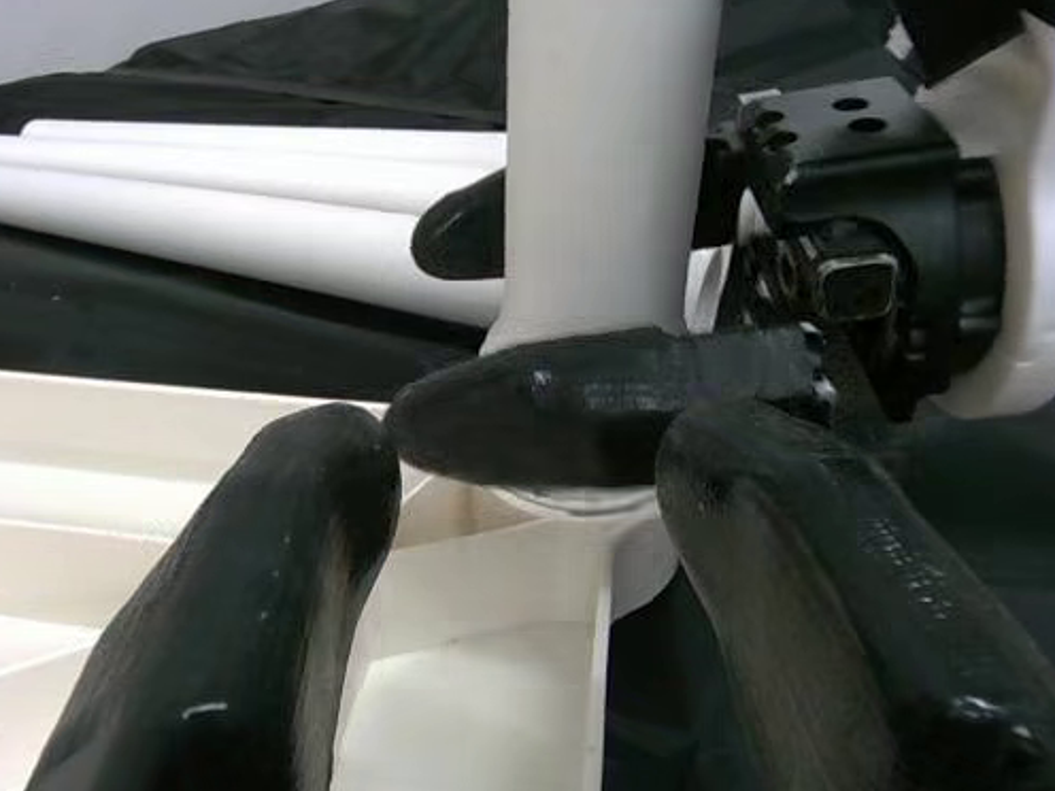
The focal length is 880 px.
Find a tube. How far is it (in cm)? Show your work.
Pixel: (328, 249)
Edges: (190, 265), (206, 190)
Size in pixels = √((206 − 190)² + (265 − 190)²) = 77 px
Physical size ≈ 2.9 cm
Distance = focal length × physical size / size in pixels = 880 × 2.9 / 77 = 33.1 cm
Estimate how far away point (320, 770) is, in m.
0.07
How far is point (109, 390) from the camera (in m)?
0.20
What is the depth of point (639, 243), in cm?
13.2
